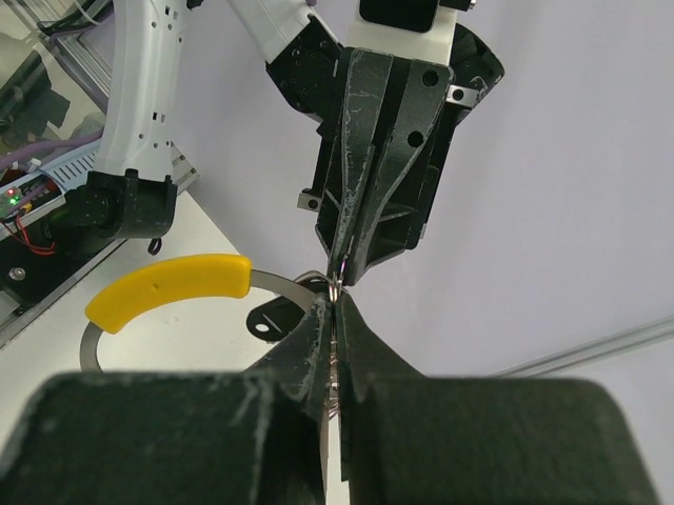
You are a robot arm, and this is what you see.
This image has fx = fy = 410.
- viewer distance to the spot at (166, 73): 41.9 centimeters
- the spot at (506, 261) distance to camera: 76.8 centimeters
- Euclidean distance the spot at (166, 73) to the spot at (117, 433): 46.5 centimeters
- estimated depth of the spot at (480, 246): 75.8 centimeters
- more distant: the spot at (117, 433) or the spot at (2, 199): The spot at (2, 199)
